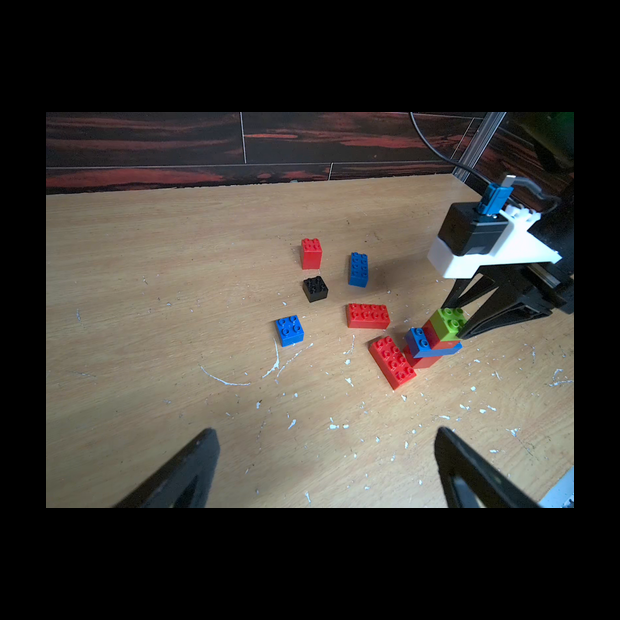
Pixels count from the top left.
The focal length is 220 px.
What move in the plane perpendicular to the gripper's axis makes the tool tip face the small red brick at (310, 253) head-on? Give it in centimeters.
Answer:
1.5 cm to the left; 0.1 cm up.
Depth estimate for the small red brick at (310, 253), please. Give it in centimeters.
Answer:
37.6 cm.
